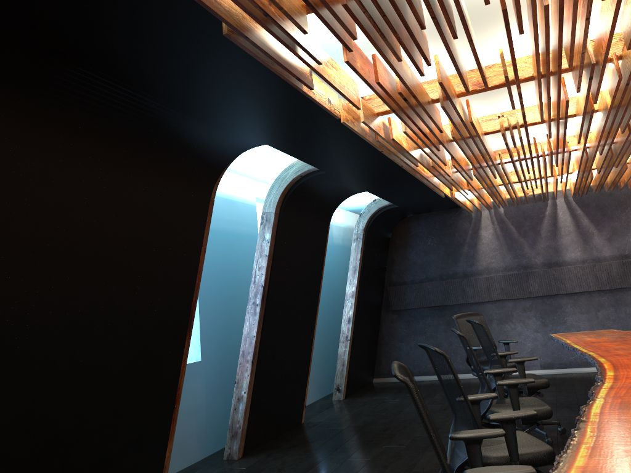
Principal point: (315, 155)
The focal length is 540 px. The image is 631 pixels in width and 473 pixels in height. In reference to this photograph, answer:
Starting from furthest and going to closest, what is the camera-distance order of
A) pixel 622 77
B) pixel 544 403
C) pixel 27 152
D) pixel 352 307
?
pixel 352 307 → pixel 544 403 → pixel 622 77 → pixel 27 152

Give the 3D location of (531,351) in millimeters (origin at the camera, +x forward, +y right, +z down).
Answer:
(9430, 3769, 3431)

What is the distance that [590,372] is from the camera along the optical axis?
9004mm

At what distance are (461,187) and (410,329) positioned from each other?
13.2 ft

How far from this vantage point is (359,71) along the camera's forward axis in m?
3.36

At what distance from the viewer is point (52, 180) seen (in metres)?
3.55

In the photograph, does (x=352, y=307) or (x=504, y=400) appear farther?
(x=352, y=307)

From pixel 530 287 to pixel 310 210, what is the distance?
16.0 feet

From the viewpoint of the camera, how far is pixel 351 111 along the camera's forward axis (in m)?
4.51

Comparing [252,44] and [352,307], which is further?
[352,307]

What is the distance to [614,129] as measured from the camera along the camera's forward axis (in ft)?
17.9

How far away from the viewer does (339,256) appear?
1142 cm

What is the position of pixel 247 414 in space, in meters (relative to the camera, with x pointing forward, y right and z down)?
(6.09, -0.77, 2.92)

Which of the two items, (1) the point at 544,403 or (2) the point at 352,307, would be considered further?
(2) the point at 352,307

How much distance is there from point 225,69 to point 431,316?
8.16 m

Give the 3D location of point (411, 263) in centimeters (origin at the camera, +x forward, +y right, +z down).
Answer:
(1056, 189, 212)

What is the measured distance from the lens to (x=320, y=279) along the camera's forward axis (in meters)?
7.72

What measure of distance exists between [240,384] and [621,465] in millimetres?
4697

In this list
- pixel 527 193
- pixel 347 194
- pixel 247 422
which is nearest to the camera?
pixel 247 422

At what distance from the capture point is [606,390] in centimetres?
354

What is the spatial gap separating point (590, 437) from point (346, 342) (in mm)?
6815

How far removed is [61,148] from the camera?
358cm

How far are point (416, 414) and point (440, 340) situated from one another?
2952mm
